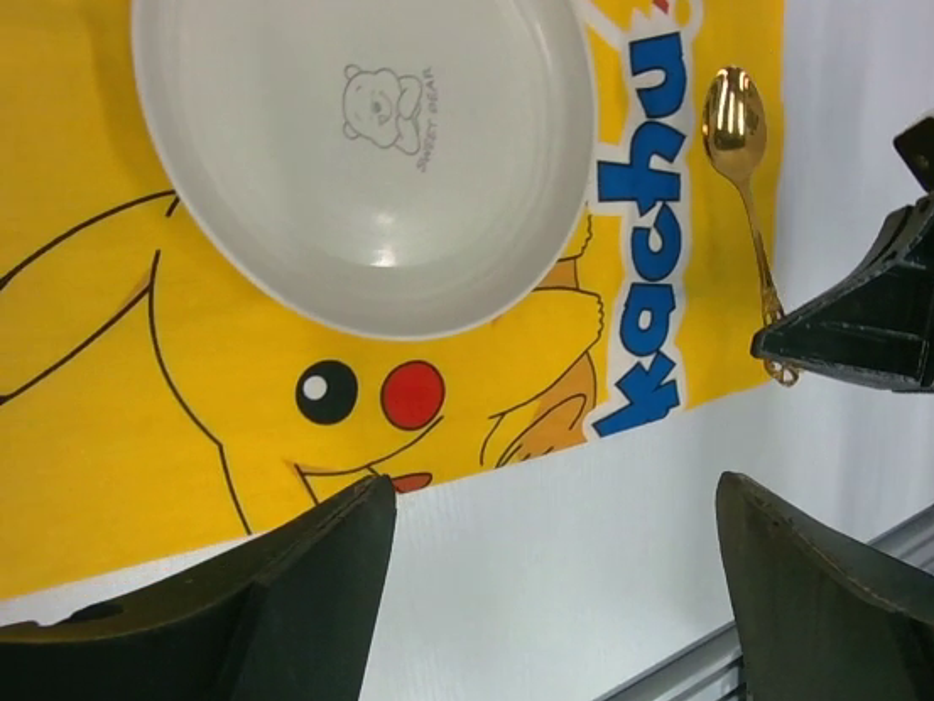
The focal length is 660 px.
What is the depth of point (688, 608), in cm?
50.5
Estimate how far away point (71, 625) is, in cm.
7.1
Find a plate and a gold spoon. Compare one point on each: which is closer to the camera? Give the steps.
Plate: pixel (363, 154), depth ≈ 28.5 cm
Gold spoon: pixel (735, 132), depth ≈ 41.6 cm
Compare the depths: 28.5 < 41.6
Closer: plate
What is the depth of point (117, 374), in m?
0.251
